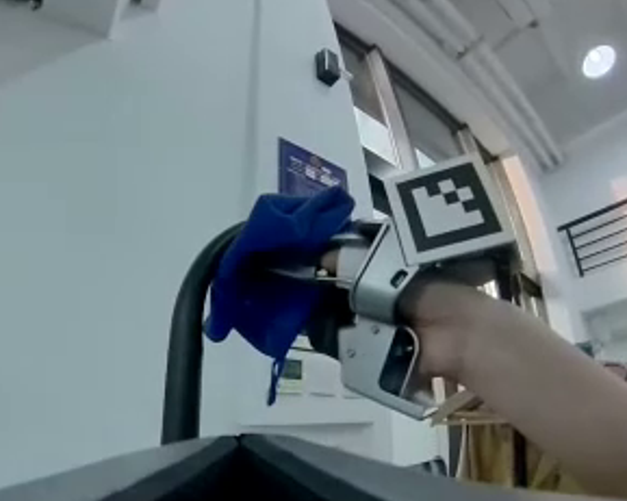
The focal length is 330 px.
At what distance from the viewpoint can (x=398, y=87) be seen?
332.5 cm

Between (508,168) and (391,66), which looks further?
(508,168)

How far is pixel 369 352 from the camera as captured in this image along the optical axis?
0.209 m

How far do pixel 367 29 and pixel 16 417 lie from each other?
360.3 cm

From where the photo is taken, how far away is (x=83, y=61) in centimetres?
70.7

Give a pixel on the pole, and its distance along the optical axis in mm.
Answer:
(181, 367), 191 mm

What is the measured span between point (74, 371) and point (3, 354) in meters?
0.139

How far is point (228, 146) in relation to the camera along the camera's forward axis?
0.927 metres

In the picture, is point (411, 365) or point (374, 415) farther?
point (374, 415)

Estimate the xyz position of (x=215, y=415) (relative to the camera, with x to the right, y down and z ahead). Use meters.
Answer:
(-0.199, 0.354, 0.623)

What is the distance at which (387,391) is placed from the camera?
0.201m

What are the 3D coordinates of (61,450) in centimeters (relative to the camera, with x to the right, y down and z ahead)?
(-43.6, 35.7, 40.8)

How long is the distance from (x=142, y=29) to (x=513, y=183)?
4.760 m

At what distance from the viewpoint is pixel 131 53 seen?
32.42 inches

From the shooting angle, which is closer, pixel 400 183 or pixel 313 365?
pixel 400 183

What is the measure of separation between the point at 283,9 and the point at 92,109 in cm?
129.6

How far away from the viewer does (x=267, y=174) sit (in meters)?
0.955

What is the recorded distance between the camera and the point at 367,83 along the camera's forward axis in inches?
112.41
